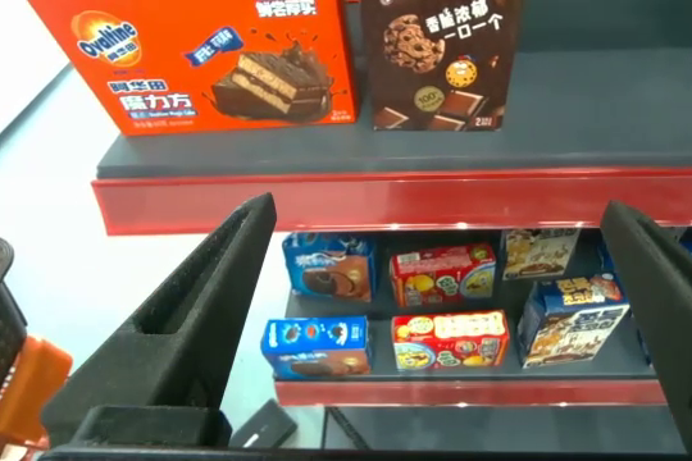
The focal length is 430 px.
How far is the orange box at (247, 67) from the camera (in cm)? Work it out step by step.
Physical span ≈ 16.6 cm
Opposite edges: (76, 67), (351, 67)
Span in pixels = 351 - 76 = 275 px
Depth = focal length × physical span / span in pixels = 430 × 16.6 / 275 = 26.0 cm
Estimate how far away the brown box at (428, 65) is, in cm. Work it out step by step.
Physical span ≈ 8.2 cm
Opposite edges: (368, 65), (511, 65)
Span in pixels = 511 - 368 = 143 px
Depth = focal length × physical span / span in pixels = 430 × 8.2 / 143 = 24.7 cm
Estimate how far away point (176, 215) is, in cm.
28.1
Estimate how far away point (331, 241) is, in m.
0.572
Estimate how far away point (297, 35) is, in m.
0.237
